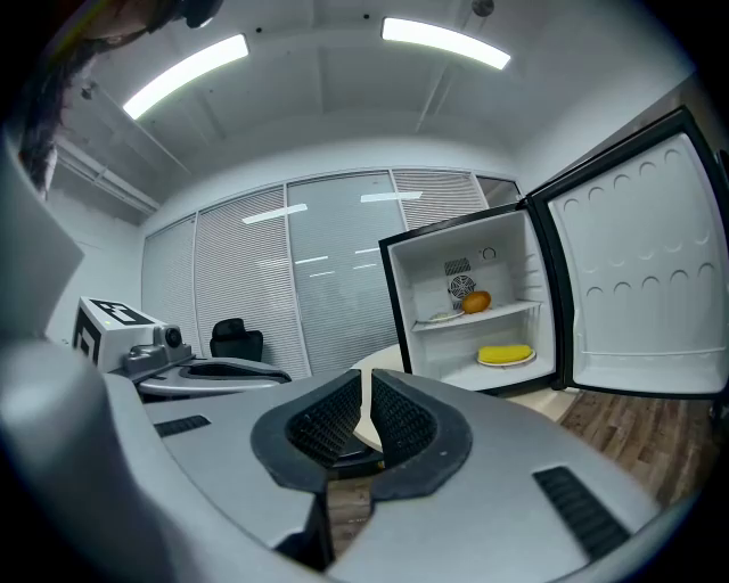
What depth would a depth sensor at the camera report for the flat plate at column 448, row 317 in meters?
Answer: 0.5
Compute the depth of the spot at pixel column 248, row 300 in camera coordinates. (Unit: meters)
Answer: 1.3
How far is the flat plate at column 448, row 317 away from the spot at pixel column 295, row 146 in meters?
Answer: 2.2
Which is nearer to the camera, would you say: the spot at pixel column 295, row 146 or the spot at pixel column 216, row 338?
Answer: spot at pixel column 216, row 338
Tell me how far it is between the spot at pixel column 248, row 300 and the spot at pixel column 262, row 203. (Unit: meters)
Answer: 0.9
what depth is the spot at pixel column 262, row 203 at
(Unit: meters)
Answer: 1.4
Where along the depth axis is the spot at pixel column 281, row 338, counting from the camera in meters?
Answer: 1.3
